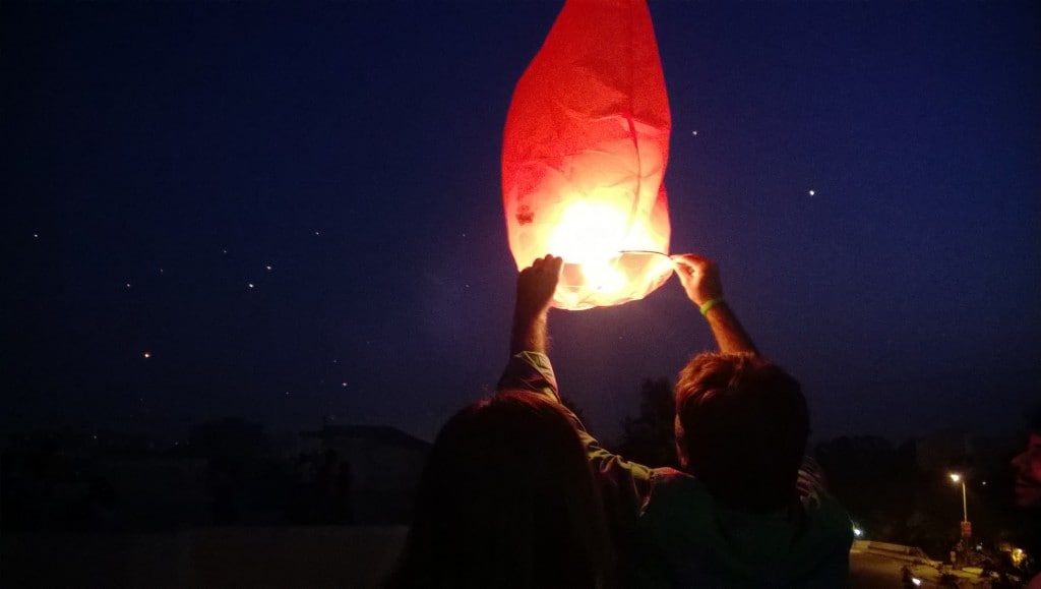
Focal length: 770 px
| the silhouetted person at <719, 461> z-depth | 1.25 m |
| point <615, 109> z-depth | 1.44 m |
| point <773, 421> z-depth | 1.23 m |
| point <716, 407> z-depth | 1.24 m |
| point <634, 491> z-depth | 1.32 m |
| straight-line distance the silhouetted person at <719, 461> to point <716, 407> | 0.09 m |
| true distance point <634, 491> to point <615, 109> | 0.69 m |
